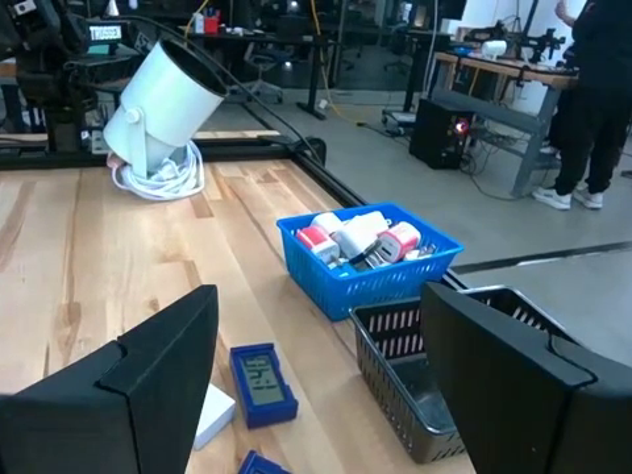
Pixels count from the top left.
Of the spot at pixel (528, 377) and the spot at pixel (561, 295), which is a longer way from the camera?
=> The spot at pixel (561, 295)
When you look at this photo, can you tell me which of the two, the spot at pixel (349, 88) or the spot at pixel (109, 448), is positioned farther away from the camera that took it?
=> The spot at pixel (349, 88)
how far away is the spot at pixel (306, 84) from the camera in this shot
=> 4.54 metres
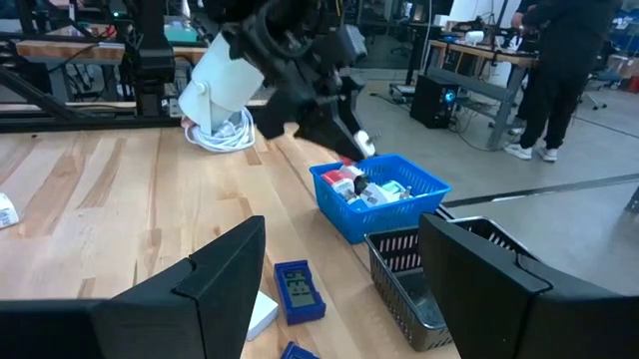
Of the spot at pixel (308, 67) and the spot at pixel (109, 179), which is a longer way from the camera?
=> The spot at pixel (109, 179)
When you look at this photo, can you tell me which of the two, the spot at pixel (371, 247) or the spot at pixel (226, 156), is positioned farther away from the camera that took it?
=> The spot at pixel (226, 156)
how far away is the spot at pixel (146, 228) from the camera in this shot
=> 0.38 metres
